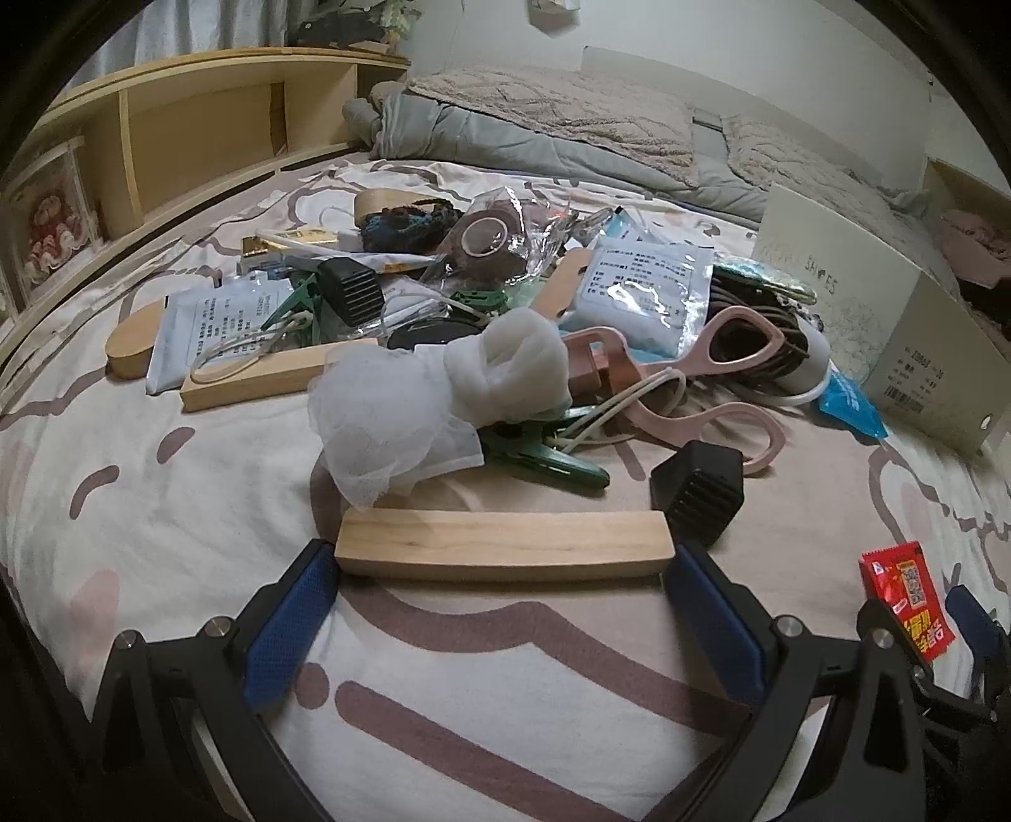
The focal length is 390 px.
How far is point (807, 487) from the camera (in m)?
0.133
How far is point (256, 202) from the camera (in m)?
0.405
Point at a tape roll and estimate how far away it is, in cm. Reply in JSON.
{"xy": [486, 243], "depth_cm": 20.8}
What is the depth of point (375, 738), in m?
0.067
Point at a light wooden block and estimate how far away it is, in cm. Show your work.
Location: (454, 546)
Edges: (504, 513), (504, 582)
Size in pixels = 582 − 513 = 69 px
True size ≈ 1.9 cm
Distance from the camera = focal length × true size / size in pixels = 390 × 1.9 / 69 = 10.7 cm
